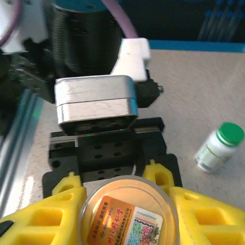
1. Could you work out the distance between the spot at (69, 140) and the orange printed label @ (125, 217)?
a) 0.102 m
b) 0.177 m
a
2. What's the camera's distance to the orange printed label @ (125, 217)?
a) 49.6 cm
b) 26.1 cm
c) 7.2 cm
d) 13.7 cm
c
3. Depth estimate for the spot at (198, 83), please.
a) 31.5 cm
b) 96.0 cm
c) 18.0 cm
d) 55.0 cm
d
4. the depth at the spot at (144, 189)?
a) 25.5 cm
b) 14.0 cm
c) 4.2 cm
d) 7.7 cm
d
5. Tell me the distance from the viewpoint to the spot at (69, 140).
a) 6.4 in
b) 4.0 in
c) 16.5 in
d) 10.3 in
a
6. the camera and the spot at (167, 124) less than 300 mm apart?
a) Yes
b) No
b
